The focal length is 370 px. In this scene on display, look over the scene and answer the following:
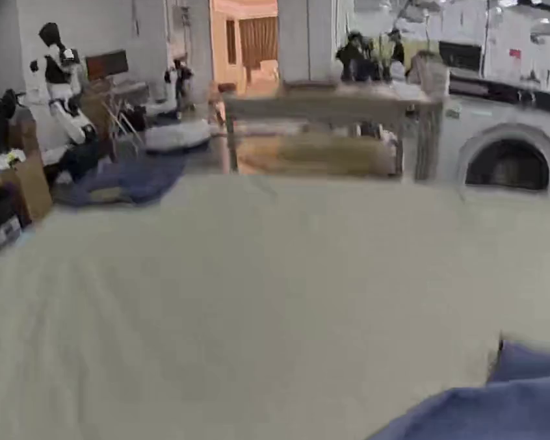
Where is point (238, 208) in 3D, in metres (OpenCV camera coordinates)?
(-0.074, -0.024, 0.765)

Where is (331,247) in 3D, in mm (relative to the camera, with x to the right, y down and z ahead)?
(92, 43, 596)

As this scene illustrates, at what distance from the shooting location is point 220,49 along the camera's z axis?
6068 millimetres

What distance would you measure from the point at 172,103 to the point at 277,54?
302.7 cm

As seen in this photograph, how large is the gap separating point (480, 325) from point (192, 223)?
0.54m

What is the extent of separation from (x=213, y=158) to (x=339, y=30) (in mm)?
4050

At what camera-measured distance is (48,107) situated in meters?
3.08

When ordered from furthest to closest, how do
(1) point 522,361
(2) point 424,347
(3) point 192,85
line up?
1. (3) point 192,85
2. (2) point 424,347
3. (1) point 522,361

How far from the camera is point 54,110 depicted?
3.11 meters

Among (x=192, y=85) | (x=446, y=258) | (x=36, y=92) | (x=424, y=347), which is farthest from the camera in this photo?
(x=192, y=85)

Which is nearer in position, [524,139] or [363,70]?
[524,139]

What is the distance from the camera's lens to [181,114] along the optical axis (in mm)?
3686

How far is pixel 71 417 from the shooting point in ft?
1.02

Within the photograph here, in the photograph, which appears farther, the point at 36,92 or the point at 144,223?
the point at 36,92

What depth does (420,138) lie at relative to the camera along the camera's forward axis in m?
1.42

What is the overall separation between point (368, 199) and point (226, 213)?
0.996 feet

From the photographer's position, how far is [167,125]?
3.69 m

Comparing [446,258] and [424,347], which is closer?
[424,347]

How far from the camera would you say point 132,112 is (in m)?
3.85

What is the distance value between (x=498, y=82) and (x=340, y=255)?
101.0 cm

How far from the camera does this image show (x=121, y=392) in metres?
0.34

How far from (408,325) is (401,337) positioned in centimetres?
2.3

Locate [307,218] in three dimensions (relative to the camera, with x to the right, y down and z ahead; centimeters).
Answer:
(6.2, -0.3, 70.7)
